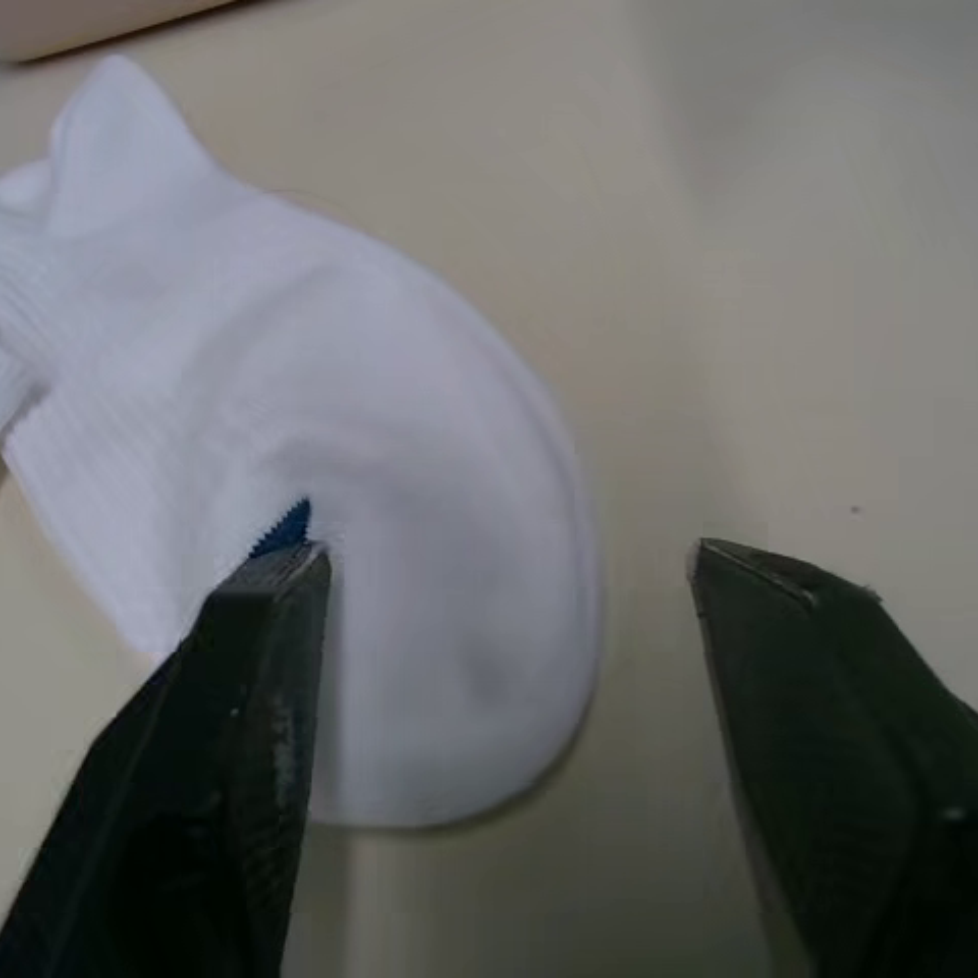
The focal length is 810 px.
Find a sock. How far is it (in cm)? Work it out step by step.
Position in the image: (245, 357)
Opposite edges: (94, 598), (445, 286)
Size in the image = sqrt((445 - 94)^2 + (598 - 286)^2) = 470 px
Physical size: about 7.6 cm
Depth = focal length * physical size / size in the image = 810 * 7.6 / 470 = 13.1 cm
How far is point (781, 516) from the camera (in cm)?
10.4
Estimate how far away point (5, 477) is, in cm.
15.2
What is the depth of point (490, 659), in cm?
9.9
